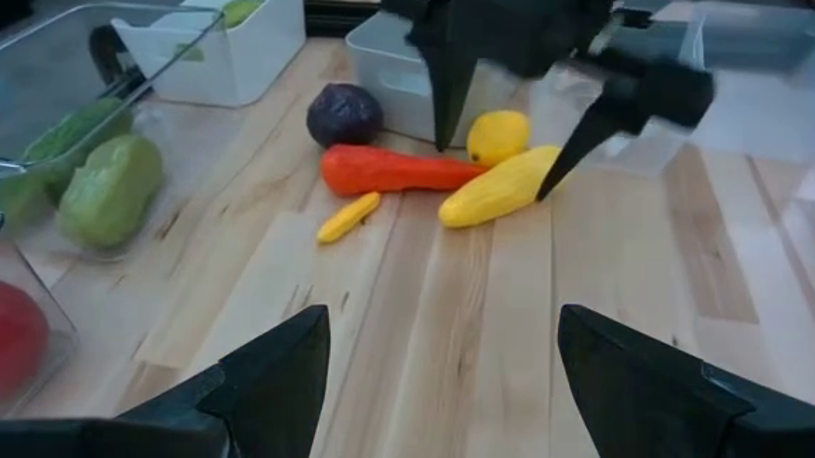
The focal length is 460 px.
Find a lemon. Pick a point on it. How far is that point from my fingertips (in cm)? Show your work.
Where the fingertips would meet: pixel (445, 329), depth ≈ 11.0 cm
Lemon: pixel (500, 130), depth ≈ 37.9 cm
Ahead = object depth - fingertip depth = 37.9 - 11.0 = 26.9 cm
Right of the fingertips ≈ 7.1 cm
Down from the fingertips ≈ -11.7 cm
Distance = sqrt(ahead^2 + right^2 + down^2) = sqrt(26.9^2 + 7.1^2 + (-11.7)^2) = 30.2 cm
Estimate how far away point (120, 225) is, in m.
0.339
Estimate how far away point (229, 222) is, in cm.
37.1
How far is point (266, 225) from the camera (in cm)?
36.7
